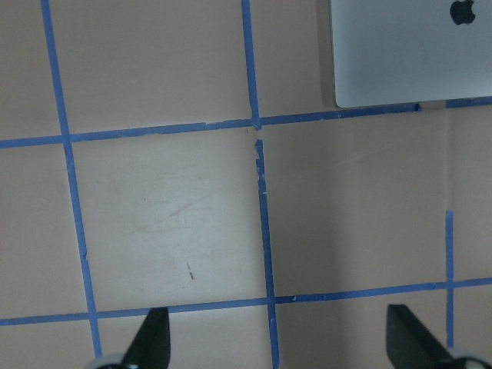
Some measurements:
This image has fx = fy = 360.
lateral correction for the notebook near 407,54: right
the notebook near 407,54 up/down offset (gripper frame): 18.3 cm up
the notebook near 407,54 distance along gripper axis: 28.8 cm
